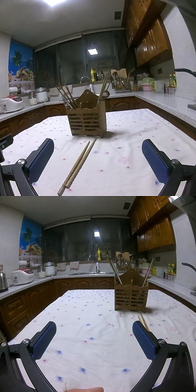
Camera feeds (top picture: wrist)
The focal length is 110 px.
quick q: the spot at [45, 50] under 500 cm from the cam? Yes
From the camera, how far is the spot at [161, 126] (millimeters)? About 374 mm
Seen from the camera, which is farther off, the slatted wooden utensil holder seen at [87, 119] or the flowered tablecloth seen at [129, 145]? The slatted wooden utensil holder
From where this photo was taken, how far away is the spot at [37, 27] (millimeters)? About 1482 mm
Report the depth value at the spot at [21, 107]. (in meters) About 1.189 m
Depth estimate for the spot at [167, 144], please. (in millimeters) About 246 mm
